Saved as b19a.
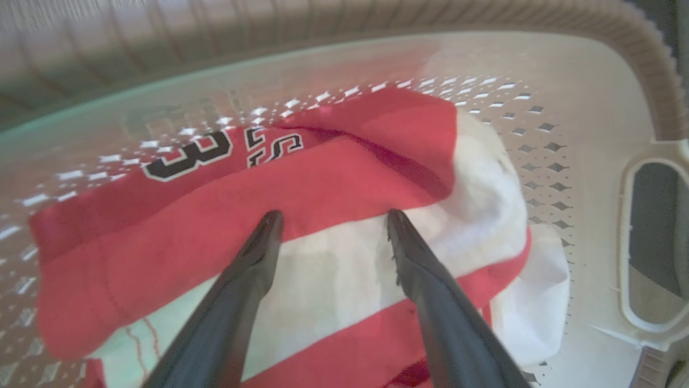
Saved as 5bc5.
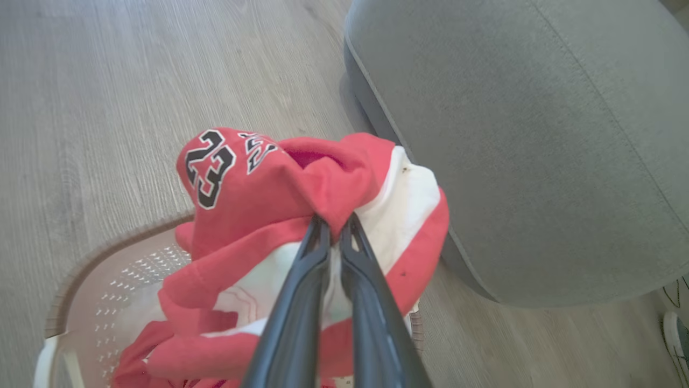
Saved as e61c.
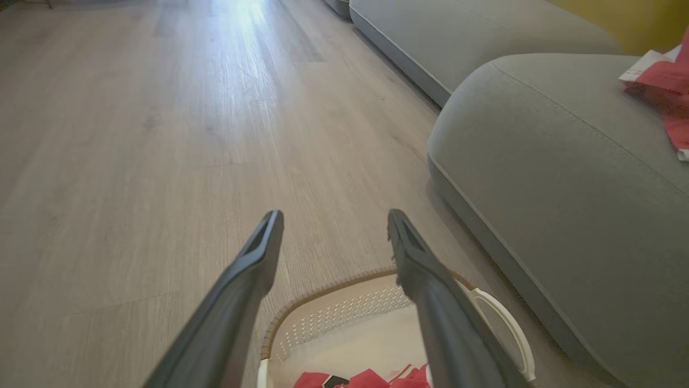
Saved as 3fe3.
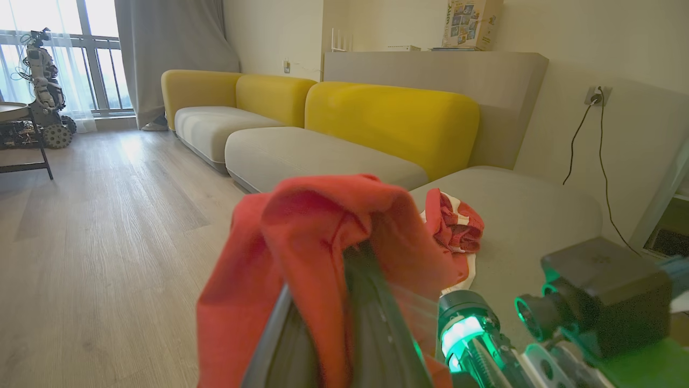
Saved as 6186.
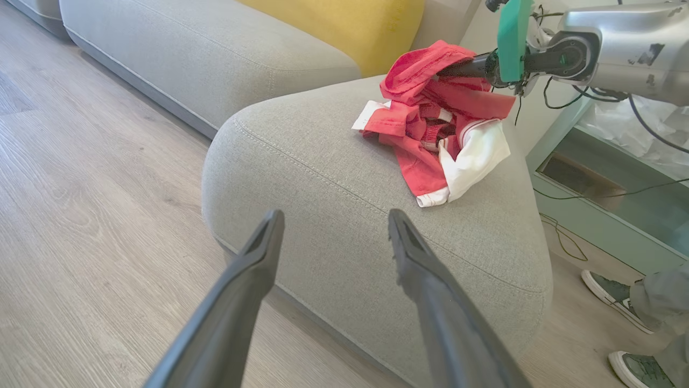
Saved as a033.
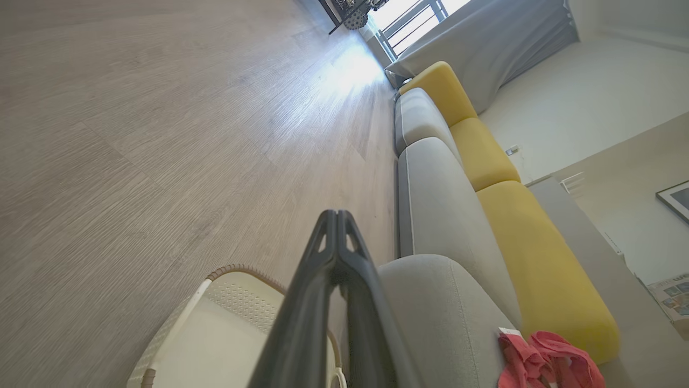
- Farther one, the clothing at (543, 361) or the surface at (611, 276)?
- the surface at (611, 276)
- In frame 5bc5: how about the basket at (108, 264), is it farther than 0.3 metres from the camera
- no
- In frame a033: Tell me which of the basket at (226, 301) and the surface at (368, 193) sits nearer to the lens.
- the basket at (226, 301)
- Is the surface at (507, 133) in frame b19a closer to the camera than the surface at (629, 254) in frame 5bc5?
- yes
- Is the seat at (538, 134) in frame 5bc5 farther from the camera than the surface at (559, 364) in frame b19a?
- yes
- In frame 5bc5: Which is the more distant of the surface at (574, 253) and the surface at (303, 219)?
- the surface at (574, 253)
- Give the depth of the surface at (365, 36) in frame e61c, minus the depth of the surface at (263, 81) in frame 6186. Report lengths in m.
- 0.806 metres
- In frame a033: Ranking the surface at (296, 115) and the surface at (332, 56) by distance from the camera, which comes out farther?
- the surface at (332, 56)
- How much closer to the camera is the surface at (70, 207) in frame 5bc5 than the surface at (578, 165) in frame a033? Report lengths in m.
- 1.648 metres
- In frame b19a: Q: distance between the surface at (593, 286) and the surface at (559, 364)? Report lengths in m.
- approximately 0.059 metres
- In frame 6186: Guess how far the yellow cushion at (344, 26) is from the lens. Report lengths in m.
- approximately 1.038 metres
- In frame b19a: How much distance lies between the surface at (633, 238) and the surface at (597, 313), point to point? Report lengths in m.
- approximately 0.056 metres
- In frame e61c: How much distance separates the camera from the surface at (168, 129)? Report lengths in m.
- approximately 0.734 metres
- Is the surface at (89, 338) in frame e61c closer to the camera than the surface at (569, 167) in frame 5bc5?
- no
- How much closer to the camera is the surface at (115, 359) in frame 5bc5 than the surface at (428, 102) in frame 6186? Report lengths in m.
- 0.166 metres
